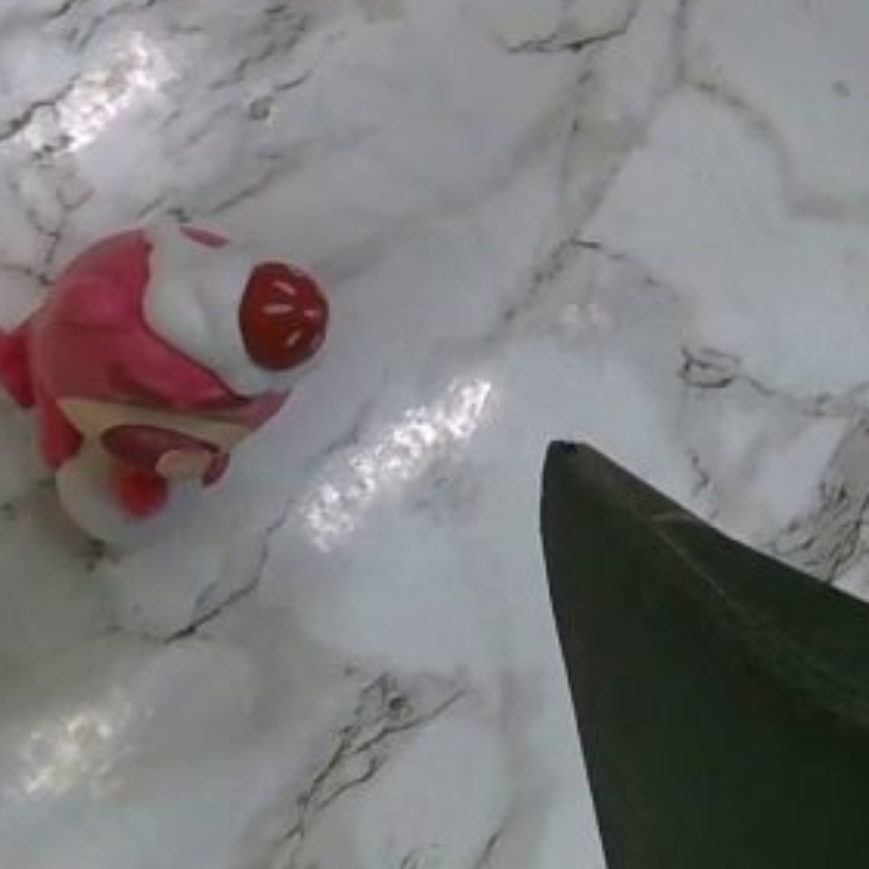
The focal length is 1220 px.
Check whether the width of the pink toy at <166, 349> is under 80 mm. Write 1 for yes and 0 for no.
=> 1
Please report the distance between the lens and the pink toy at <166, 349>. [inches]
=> 6.1 in.
